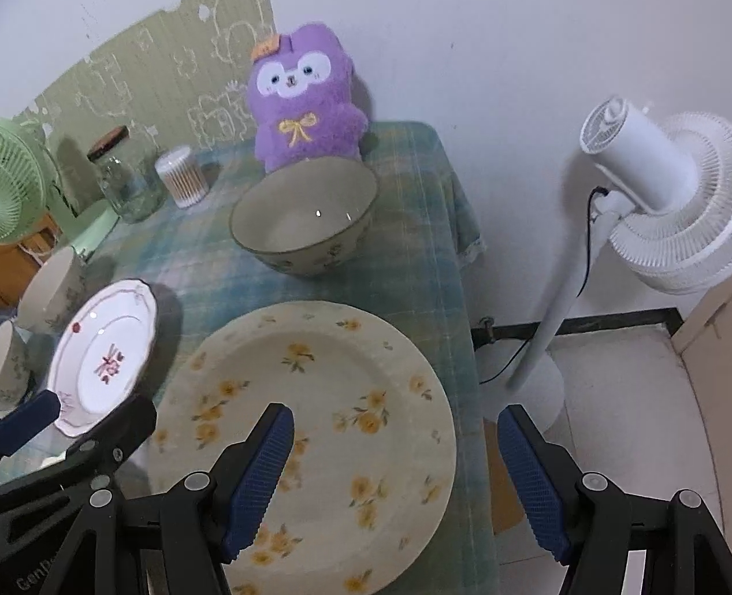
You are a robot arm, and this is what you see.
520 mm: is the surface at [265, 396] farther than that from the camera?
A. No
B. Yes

A.

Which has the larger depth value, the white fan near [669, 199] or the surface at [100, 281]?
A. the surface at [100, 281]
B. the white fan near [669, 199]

A.

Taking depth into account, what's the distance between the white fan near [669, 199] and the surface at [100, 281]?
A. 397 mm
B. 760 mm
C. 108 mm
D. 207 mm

B.

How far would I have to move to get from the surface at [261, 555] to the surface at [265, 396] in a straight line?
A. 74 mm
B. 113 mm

B.

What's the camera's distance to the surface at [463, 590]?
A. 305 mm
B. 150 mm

B.

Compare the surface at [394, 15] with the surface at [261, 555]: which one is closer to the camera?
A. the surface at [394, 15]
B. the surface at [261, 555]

B.

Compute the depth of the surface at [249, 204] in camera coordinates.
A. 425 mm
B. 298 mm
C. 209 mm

B.

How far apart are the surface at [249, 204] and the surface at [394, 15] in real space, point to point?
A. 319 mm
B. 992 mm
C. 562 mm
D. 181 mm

A.

